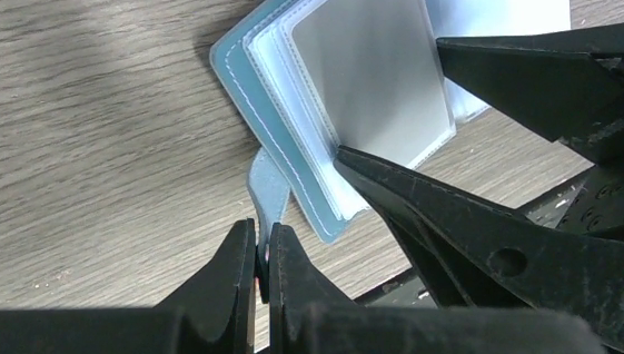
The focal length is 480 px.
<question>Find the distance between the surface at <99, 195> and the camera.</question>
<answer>About 15.0 centimetres.</answer>
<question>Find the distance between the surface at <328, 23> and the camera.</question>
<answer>About 16.1 centimetres.</answer>
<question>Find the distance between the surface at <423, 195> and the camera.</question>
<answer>About 14.9 centimetres.</answer>
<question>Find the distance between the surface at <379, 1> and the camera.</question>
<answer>About 17.0 centimetres.</answer>
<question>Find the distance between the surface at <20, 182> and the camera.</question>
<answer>About 13.4 centimetres.</answer>
